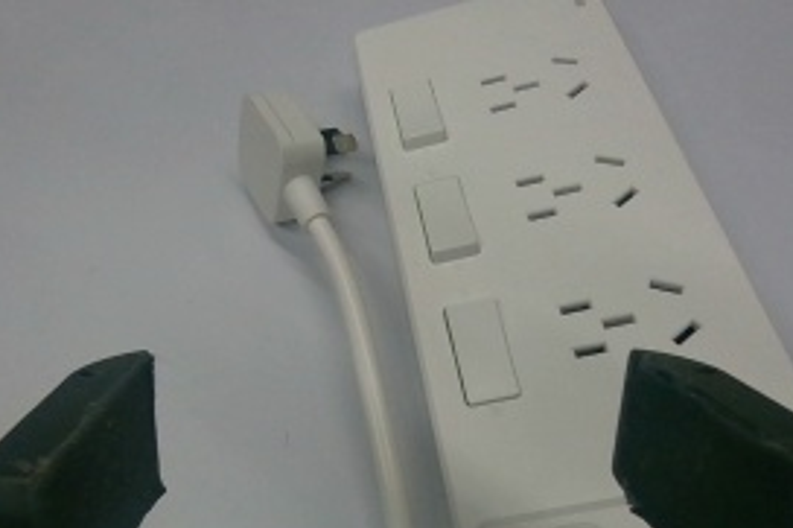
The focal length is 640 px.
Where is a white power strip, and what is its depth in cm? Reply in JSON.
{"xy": [567, 258], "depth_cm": 17.2}
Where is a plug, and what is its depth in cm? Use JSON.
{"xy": [290, 150], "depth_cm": 20.0}
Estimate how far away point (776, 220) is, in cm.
18.9
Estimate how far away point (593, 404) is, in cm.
15.3
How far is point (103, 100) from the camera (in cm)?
28.5
